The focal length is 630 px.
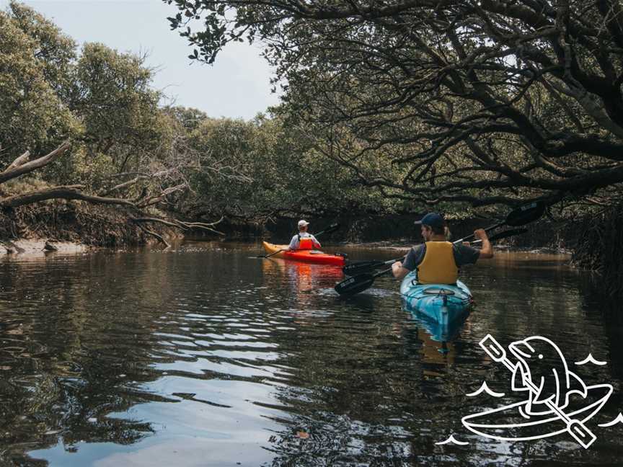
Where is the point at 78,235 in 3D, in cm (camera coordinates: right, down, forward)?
(-1069, 8, 2873)

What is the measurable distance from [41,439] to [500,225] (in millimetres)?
8486

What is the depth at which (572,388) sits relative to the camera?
5.84 m

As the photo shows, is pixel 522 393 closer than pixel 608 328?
Yes

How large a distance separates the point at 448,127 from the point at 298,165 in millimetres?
31378

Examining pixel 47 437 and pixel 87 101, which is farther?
pixel 87 101

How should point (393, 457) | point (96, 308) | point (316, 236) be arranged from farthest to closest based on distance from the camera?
point (316, 236) > point (96, 308) > point (393, 457)

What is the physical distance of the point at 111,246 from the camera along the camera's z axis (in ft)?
100

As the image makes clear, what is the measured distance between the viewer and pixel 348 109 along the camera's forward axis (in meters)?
14.1

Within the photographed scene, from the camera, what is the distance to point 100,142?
3225cm

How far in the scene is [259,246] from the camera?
1268 inches

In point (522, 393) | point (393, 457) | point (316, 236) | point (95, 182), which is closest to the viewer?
point (393, 457)

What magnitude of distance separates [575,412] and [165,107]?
29.9 metres

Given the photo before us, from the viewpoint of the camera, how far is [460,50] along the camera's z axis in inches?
403

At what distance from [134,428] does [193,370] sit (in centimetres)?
183

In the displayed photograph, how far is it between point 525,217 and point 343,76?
4.19 metres

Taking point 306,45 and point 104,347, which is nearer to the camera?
point 104,347

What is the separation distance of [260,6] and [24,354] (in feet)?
19.9

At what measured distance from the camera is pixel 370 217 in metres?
41.0

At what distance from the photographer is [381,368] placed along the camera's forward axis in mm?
6461

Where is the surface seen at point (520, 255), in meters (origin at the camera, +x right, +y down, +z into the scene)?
(9.14, 0.96, 27.45)

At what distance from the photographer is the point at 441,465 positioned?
12.7 ft

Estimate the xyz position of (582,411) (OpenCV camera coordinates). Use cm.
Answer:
(218, 143, 504)
